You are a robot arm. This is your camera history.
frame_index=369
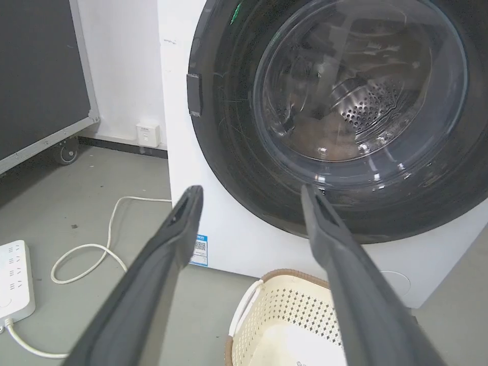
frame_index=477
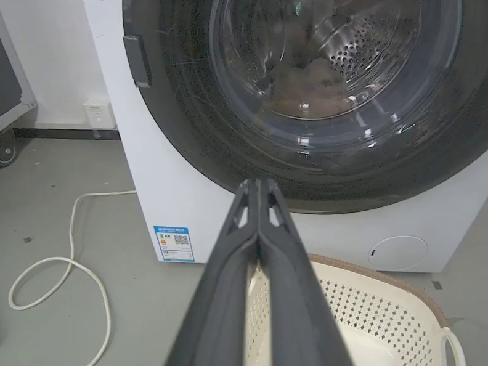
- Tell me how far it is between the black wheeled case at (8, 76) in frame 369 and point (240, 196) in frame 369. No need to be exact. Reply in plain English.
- The Euclidean distance from the black wheeled case at (8, 76) in frame 369 to point (240, 196) in frame 369 measures 82 cm.
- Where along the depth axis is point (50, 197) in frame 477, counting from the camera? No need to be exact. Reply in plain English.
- The distance between the lens and point (50, 197) in frame 477 is 93 cm.
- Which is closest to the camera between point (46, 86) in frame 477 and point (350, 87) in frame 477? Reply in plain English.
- Between point (46, 86) in frame 477 and point (350, 87) in frame 477, the one closer to the camera is point (350, 87) in frame 477.
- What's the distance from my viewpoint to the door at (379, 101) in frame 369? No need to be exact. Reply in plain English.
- The door at (379, 101) in frame 369 lies at roughly 40 cm from the camera.
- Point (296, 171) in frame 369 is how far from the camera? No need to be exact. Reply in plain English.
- The depth of point (296, 171) in frame 369 is 47 cm.
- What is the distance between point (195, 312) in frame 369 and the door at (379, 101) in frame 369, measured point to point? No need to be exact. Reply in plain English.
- A string stretched from point (195, 312) in frame 369 to the door at (379, 101) in frame 369 would measure 58 cm.
